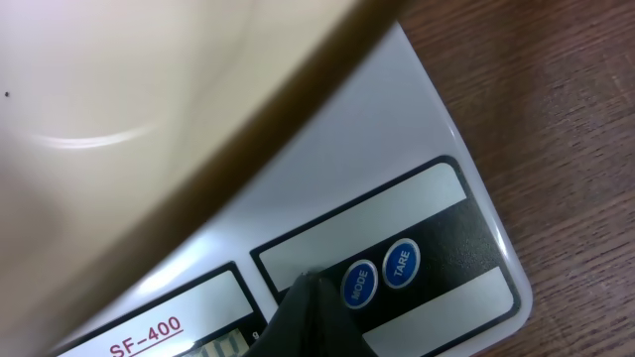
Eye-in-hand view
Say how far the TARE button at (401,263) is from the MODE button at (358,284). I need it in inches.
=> 0.6 inches
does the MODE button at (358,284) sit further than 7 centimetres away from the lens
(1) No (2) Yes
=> 2
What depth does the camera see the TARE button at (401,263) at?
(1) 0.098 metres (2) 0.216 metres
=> 1
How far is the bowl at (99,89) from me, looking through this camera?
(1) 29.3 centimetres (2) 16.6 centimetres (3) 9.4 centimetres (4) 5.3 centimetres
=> 3
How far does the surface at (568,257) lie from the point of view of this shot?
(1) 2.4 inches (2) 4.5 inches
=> 2
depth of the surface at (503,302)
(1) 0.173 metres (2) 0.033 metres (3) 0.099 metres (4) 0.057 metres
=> 3
